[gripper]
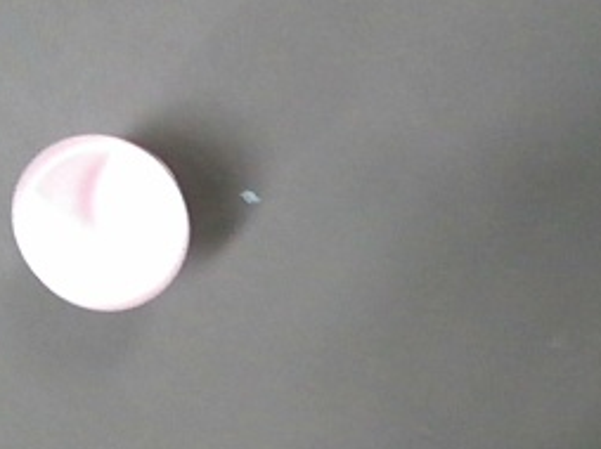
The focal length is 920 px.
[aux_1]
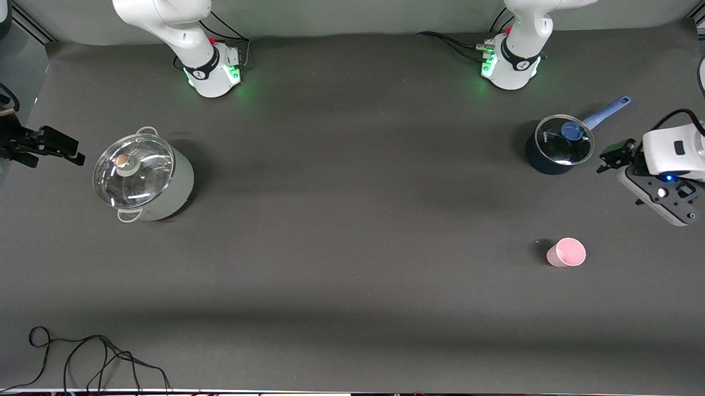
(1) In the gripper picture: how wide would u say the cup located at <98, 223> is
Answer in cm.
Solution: ~7.8 centimeters.
